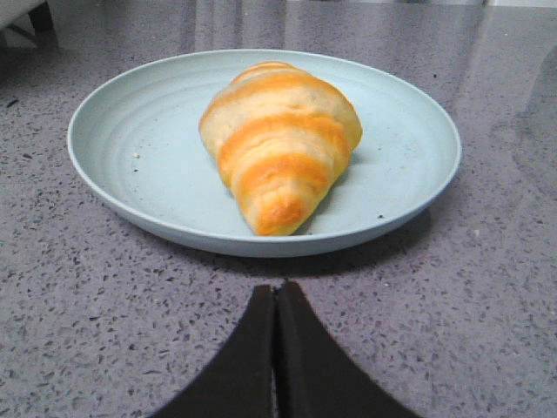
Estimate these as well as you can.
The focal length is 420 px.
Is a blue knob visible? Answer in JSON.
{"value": false}
distance from point (437,390) to the pale blue plate at (130,165)? (in centimetres) Answer in JSON.
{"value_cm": 18.1}
Point to the bread. Answer in JSON.
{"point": [281, 140]}
